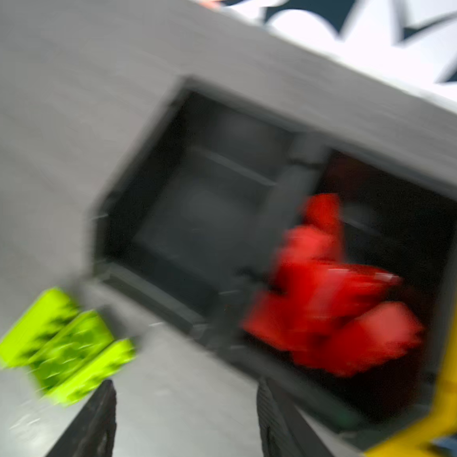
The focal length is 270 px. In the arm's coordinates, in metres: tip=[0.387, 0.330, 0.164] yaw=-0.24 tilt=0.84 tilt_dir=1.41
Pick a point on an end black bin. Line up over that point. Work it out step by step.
End black bin: pixel (201, 206)
Spot straight below the gripper: (208, 368)
Gap right in the image ≈ -0.006 m
Gap up in the image ≈ 0.143 m
Image right, in the arm's axes = (cos(yaw), sin(yaw)) = (cos(-0.24), sin(-0.24)) = (0.971, -0.238)
Image up, in the arm's axes = (-sin(yaw), cos(yaw)) = (0.238, 0.971)
Move = gap right × image right + gap up × image up = -0.006 × (0.971, -0.238) + 0.143 × (0.238, 0.971) = (0.028, 0.140) m
Target = tip + move = (0.387, 0.330) + (0.028, 0.140) = (0.415, 0.470) m
Distance to move = √(0.028² + 0.140²) = 0.143 m
Lined up before moving (within 0.02 m)? 0.143 ≥ 0.02, so no
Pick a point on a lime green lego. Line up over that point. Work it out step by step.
Lime green lego: pixel (61, 342)
Spot straight below the gripper: (208, 368)
Gap right in the image ≈ -0.123 m
Gap up in the image ≈ 0.018 m
Image right, in the arm's axes = (cos(yaw), sin(yaw)) = (cos(-0.24), sin(-0.24)) = (0.971, -0.238)
Image up, in the arm's axes = (-sin(yaw), cos(yaw)) = (0.238, 0.971)
Move = gap right × image right + gap up × image up = -0.123 × (0.971, -0.238) + 0.018 × (0.238, 0.971) = (-0.115, 0.047) m
Target = tip + move = (0.387, 0.330) + (-0.115, 0.047) = (0.272, 0.377) m
Distance to move = √((-0.115)² + 0.047²) = 0.124 m
Lined up before moving (within 0.02 m)? 0.124 ≥ 0.02, so no
